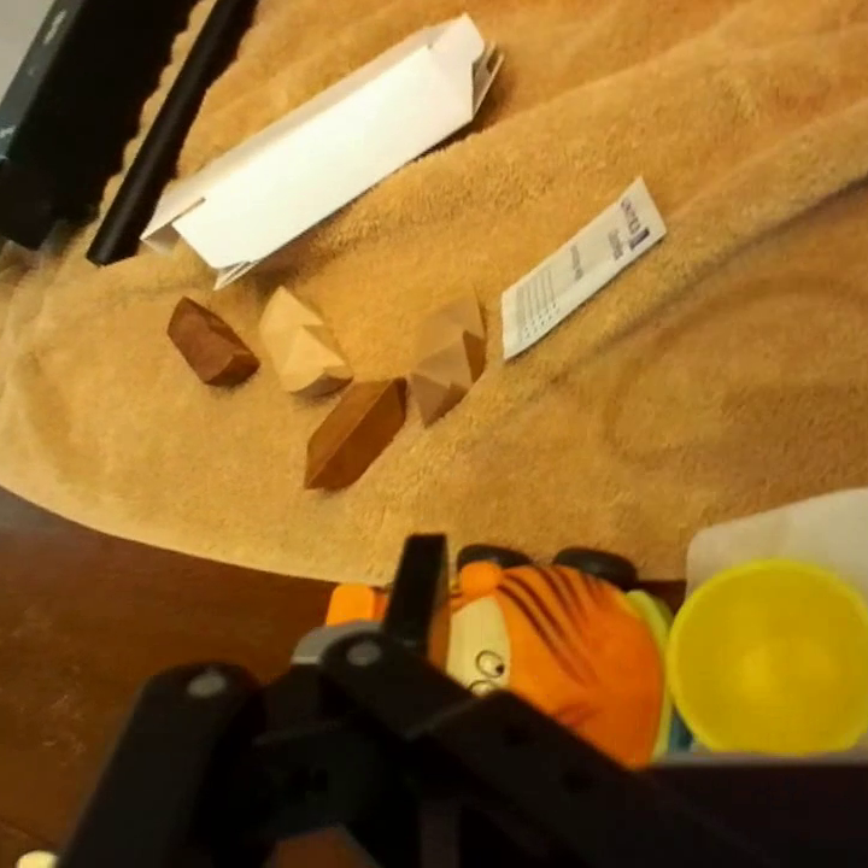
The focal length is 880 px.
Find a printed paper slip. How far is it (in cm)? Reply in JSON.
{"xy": [549, 293], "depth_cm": 35.7}
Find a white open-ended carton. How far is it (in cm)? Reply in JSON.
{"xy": [393, 110], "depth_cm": 42.3}
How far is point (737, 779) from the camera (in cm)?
9.3
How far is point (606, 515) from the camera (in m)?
0.33
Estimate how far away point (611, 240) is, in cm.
35.0
